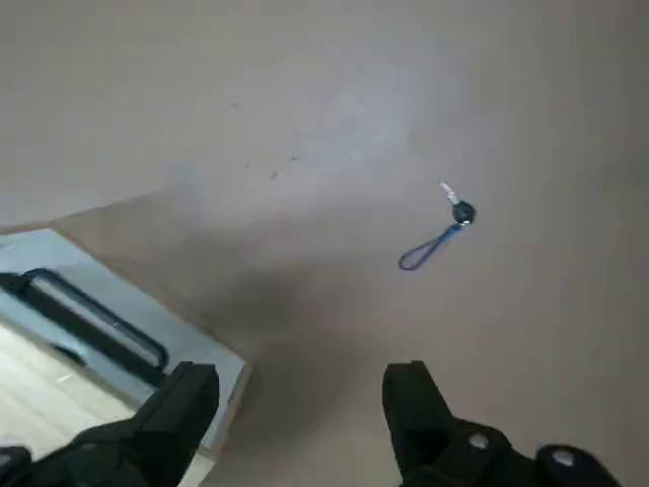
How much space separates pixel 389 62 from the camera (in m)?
0.50

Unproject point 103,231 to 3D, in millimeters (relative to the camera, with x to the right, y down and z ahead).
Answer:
(-309, -22, 539)

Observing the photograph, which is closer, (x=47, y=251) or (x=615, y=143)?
(x=47, y=251)

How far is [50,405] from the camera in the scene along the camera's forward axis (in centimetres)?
35.3

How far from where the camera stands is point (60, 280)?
1.282 feet

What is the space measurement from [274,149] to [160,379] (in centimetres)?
30.8

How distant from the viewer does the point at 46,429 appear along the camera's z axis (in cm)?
35.7

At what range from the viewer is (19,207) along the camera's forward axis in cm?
53.3

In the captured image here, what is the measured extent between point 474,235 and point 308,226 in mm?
228

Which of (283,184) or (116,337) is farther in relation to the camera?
(283,184)

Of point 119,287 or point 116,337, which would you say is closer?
point 116,337

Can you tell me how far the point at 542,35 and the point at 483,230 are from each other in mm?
258

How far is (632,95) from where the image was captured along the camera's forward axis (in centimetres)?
50.8

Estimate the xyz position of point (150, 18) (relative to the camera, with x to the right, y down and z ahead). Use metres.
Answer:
(-0.224, -0.289, 0.491)

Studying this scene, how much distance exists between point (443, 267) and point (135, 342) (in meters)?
0.40

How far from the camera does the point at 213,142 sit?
1.699ft

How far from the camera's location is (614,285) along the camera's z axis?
553 mm

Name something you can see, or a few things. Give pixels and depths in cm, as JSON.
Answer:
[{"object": "key", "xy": [463, 213], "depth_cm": 53.4}]
